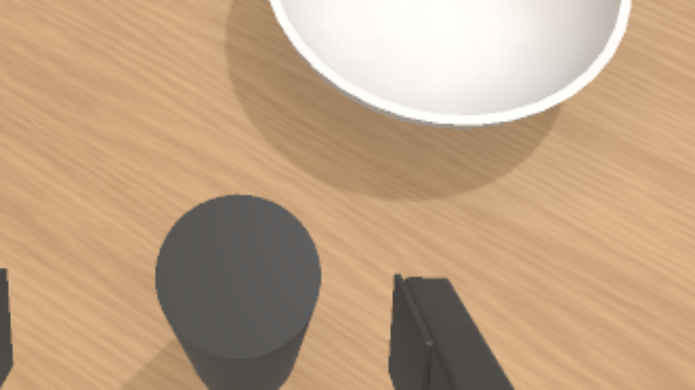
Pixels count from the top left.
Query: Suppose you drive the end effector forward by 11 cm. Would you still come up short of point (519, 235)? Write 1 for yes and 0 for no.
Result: 0
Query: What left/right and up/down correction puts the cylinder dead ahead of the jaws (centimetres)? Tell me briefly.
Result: That's 0.9 cm right and 1.6 cm up.
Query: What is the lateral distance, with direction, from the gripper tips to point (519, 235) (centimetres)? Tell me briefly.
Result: Approximately 9.3 cm right.
